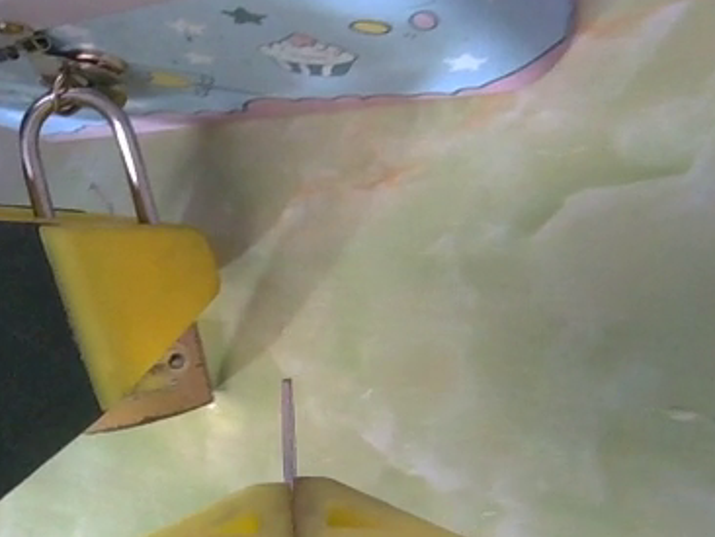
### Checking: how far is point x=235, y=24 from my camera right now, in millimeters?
113 millimeters.

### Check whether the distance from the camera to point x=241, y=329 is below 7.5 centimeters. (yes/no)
No.

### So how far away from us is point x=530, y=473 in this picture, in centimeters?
13.1 centimeters.

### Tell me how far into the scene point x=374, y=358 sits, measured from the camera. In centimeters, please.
15.1 centimeters.

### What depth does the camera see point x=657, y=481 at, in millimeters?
120 millimeters.

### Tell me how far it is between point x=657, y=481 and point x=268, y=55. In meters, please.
0.091 meters.

